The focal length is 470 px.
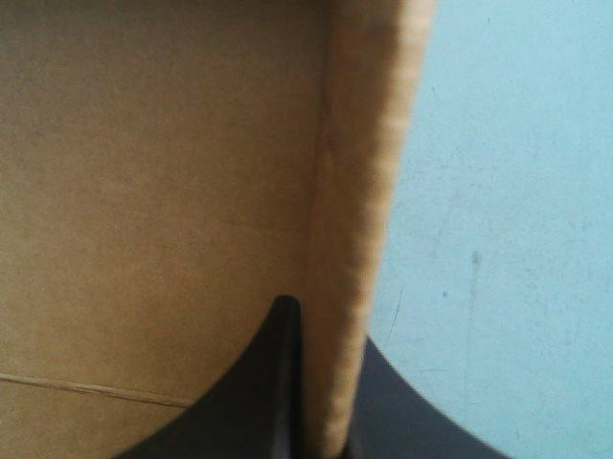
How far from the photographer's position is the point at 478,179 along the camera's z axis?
0.376 metres

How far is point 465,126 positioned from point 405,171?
65 mm

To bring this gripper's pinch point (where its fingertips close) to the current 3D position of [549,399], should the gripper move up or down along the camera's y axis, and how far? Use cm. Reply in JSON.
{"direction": "down", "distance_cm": 10.2}

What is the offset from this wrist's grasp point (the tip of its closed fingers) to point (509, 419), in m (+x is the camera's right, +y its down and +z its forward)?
(0.139, 0.114, 0.207)

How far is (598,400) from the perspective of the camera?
1.100 ft

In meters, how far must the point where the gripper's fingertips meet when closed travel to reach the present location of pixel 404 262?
0.245

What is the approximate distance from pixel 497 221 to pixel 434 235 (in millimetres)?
51

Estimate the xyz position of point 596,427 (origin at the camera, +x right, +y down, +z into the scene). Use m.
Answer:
(0.202, 0.154, 0.330)

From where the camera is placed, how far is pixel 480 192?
373 millimetres

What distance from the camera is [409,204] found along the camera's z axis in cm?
36.8

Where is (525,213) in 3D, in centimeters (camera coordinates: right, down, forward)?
(17.1, 0.5, 36.9)

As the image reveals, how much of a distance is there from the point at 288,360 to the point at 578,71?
1.377 feet

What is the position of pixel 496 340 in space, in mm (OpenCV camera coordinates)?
(138, 96, 343)

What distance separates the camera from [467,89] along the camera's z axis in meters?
0.397

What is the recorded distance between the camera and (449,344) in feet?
1.119

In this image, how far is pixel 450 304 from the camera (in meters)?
0.349

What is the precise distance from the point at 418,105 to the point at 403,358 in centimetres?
20.0

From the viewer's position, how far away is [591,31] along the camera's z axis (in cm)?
41.7

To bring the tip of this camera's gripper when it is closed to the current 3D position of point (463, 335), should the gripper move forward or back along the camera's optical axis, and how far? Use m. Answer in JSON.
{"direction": "forward", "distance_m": 0.221}

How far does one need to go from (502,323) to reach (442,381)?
0.061 metres

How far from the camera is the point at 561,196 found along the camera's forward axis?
37.4 cm

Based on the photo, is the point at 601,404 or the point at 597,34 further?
the point at 597,34

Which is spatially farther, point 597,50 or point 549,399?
point 597,50
